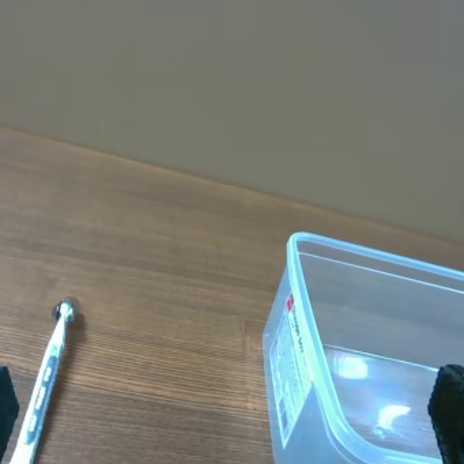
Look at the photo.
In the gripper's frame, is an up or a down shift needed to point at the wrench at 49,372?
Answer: It's down.
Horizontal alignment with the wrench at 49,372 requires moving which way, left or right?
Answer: The answer is left.
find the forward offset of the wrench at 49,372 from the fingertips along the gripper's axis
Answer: 0.132 m forward.
